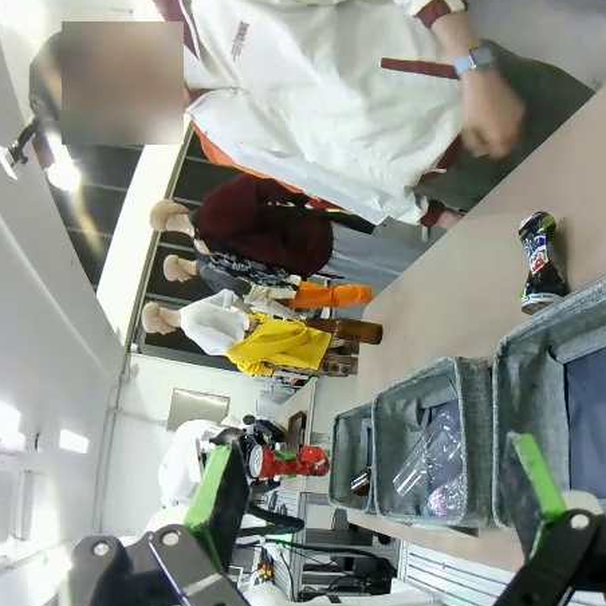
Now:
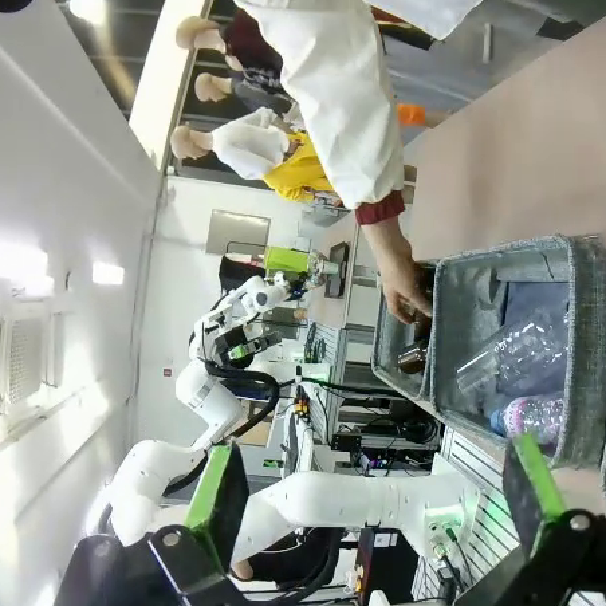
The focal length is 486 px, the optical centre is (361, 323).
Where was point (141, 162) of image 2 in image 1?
[107, 337]
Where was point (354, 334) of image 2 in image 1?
[314, 497]
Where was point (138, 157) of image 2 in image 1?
[105, 332]
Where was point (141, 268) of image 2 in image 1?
[104, 441]
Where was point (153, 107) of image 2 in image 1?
[119, 287]
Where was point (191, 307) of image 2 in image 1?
[152, 483]
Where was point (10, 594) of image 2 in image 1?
out of view
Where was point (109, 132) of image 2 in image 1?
[79, 303]
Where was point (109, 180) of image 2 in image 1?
[78, 349]
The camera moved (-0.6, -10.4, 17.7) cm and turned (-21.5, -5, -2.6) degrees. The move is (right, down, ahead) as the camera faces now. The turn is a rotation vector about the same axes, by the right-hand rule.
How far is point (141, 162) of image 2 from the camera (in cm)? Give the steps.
Same point in image 1: (107, 337)
Lens distortion: too large to triangulate
Depth ≈ 435.0 cm
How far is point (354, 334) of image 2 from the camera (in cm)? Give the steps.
Same point in image 1: (314, 497)
Lens distortion: too large to triangulate
Depth ≈ 241.5 cm
